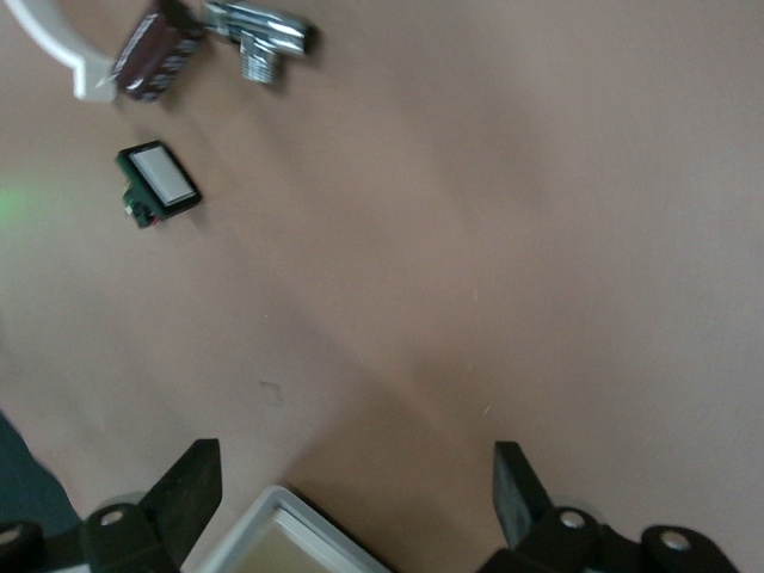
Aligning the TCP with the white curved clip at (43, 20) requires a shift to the left.
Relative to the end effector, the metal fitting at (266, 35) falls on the left.
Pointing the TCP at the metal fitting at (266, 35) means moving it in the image up.
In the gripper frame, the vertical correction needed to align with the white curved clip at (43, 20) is 227 millimeters up.
